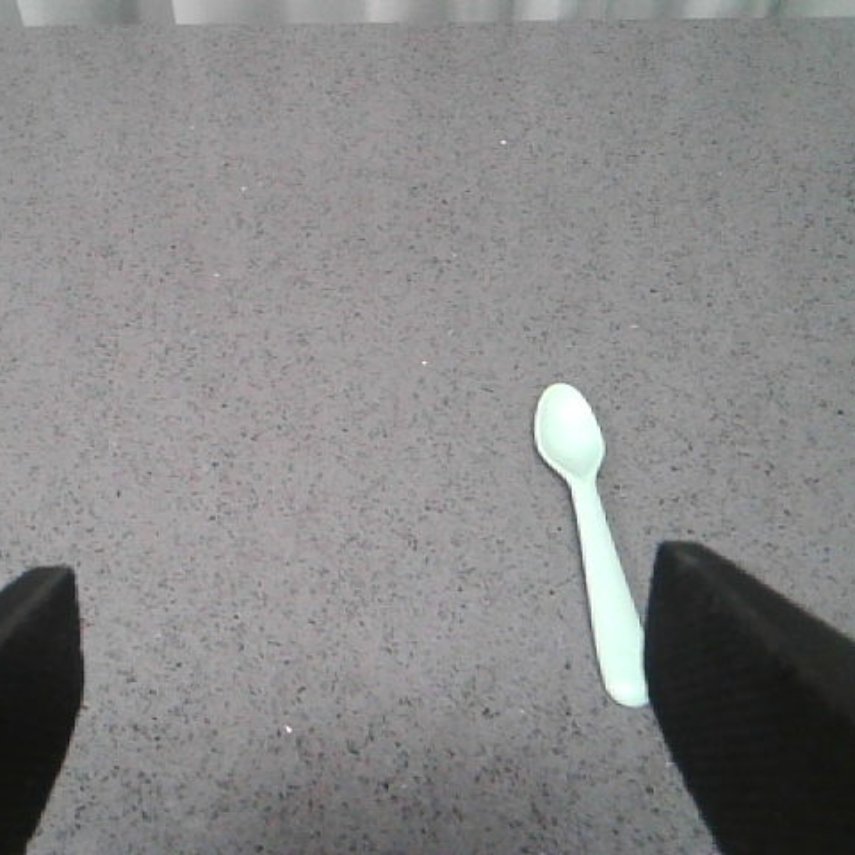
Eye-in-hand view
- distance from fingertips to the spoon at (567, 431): 32.7 cm.
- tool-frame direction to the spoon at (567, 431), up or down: Down.
